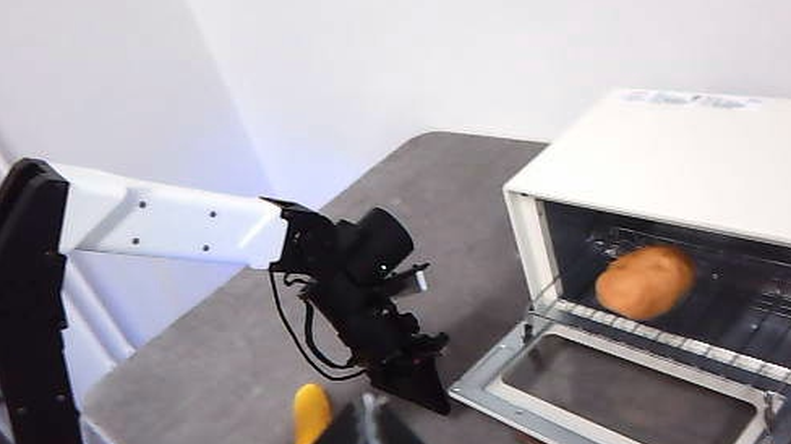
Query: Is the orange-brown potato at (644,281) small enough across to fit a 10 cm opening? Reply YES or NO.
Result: YES
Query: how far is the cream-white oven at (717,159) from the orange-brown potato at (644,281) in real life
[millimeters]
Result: 124
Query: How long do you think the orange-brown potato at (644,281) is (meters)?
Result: 0.094
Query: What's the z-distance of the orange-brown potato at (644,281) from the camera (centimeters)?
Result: 67.7
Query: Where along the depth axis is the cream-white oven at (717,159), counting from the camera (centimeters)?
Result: 65.3
